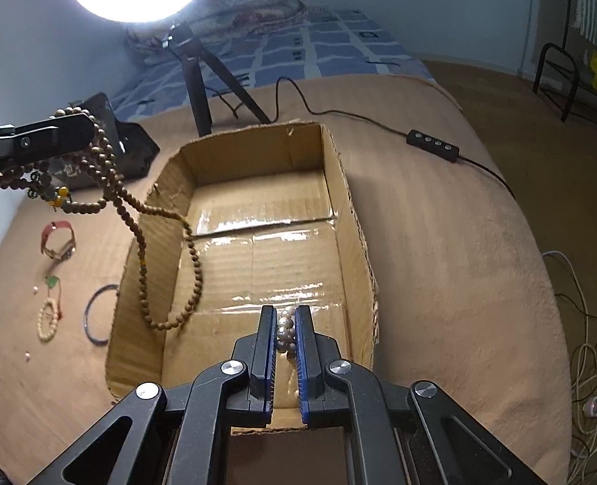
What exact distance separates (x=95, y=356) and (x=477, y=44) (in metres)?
2.050

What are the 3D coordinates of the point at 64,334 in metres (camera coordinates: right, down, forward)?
(-0.279, 0.112, 0.228)

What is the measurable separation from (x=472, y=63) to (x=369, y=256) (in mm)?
1801

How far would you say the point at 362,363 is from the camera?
15.4 cm

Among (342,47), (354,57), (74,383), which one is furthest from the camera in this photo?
(342,47)

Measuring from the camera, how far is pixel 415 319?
0.200m

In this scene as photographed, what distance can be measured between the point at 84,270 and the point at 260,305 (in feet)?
0.837

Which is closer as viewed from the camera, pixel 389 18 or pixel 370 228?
pixel 370 228

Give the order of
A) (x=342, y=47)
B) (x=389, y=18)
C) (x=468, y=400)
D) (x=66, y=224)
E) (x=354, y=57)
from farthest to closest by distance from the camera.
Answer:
1. (x=389, y=18)
2. (x=342, y=47)
3. (x=354, y=57)
4. (x=66, y=224)
5. (x=468, y=400)

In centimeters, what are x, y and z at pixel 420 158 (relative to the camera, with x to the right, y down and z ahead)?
(14.8, -10.0, 30.0)

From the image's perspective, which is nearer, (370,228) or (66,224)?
(370,228)

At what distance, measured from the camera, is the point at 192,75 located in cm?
27.1

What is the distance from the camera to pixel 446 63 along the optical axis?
48.18 inches

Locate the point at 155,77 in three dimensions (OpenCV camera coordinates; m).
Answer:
(-0.478, -0.563, 0.722)

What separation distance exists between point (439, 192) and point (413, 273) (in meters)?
0.107

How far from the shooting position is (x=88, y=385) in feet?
0.634

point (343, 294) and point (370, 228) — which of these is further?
point (370, 228)

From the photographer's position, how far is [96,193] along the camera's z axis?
37.0cm

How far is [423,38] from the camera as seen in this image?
1.136 metres

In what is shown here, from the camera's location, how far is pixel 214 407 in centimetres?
6.0

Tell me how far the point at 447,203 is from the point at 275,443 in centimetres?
27.1

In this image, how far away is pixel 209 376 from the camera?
0.073 metres

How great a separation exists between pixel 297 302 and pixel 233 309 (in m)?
0.054
